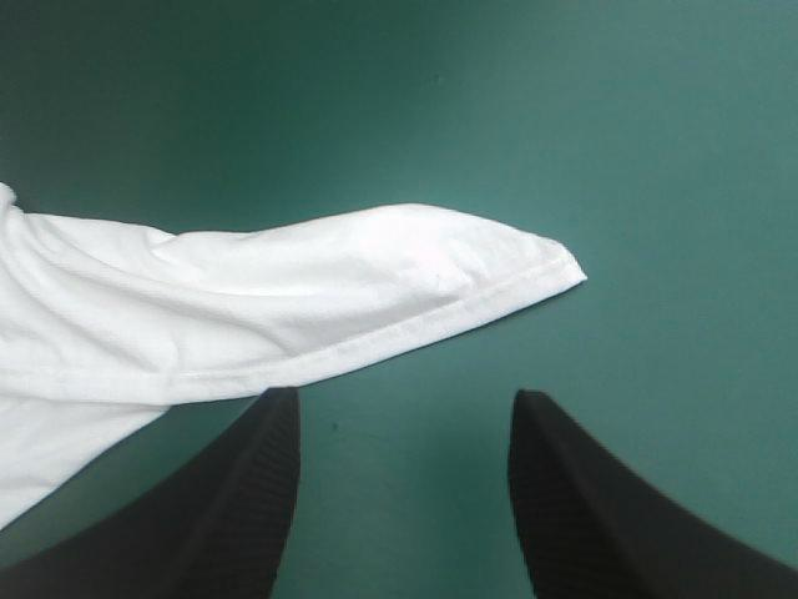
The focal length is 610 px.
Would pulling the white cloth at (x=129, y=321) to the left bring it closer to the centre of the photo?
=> no
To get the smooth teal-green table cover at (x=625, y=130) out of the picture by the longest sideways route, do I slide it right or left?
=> left
